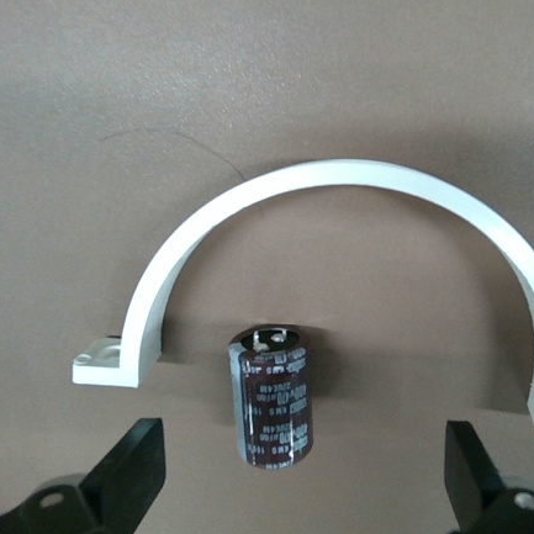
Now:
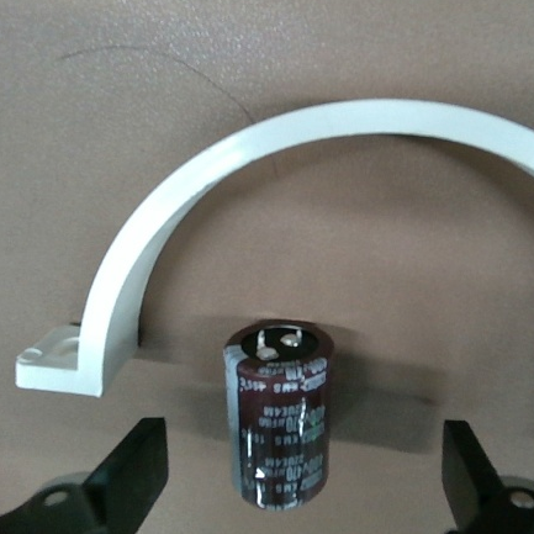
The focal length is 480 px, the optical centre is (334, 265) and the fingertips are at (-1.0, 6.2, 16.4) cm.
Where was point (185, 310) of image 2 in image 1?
[197, 320]
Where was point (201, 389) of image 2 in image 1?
[212, 377]
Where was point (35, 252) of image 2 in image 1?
[80, 283]
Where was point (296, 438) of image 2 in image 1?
[285, 409]
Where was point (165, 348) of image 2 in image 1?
[183, 351]
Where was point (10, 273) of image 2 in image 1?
[61, 299]
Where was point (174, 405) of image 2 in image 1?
[192, 390]
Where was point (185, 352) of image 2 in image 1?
[198, 352]
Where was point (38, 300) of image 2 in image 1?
[83, 319]
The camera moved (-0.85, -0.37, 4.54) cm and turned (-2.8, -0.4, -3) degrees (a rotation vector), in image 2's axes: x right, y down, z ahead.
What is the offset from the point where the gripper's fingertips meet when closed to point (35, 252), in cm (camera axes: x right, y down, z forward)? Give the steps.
In image 1: (80, 283)
Lens distortion: small
With the camera's turn undone = (80, 283) rotated by (2.8, 0.4, 3) degrees = (84, 246)
Disparity in x = 84 - 35 = 49 px
Pixels from centre = 84 - 334 = -250 px
Depth = (focal length * move right - pixels from centre * move ahead) / disparity = (480 * (-0.85) - (-250) * 4.54) / 49 = (-408 - (-1135)) / 49 = 727 / 49 = 14.8 cm
Right of the camera = (x - centre x) * depth / focal length = (35 - 334) * 14.8 / 480 = -9.2 cm
Down from the camera = (y - centre y) * depth / focal length = (252 - 265) * 14.8 / 480 = -0.4 cm
From the fingertips = (right, down, depth) - fingertips = (-9.2, -0.4, 14.8) - (-1.0, 6.2, 16.4) = (-8.2, -6.6, -1.6) cm
Between the fingers? no
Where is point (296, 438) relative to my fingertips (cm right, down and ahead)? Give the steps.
In image 1: (285, 409)
Lens distortion: small
With the camera's turn undone = (285, 409) rotated by (2.8, 0.4, 3) degrees = (282, 381)
Disparity in y = 381 - 438 = -57 px
Pixels from centre = 381 - 265 = 116 px
Depth = (focal length * move down - pixels from centre * move ahead) / disparity = (480 * (-0.37) - 116 * 4.54) / (-57) = (-177.6 - 526.64) / (-57) = -704.24 / (-57) = 12.4 cm
Right of the camera = (x - centre x) * depth / focal length = (296 - 334) * 12.4 / 480 = -1.0 cm
Down from the camera = (y - centre y) * depth / focal length = (438 - 265) * 12.4 / 480 = 4.5 cm
From the fingertips = (right, down, depth) - fingertips = (-1.0, 4.5, 12.4) - (-1.0, 6.2, 16.4) = (0.0, -1.7, -4.0) cm
Between the fingers? no
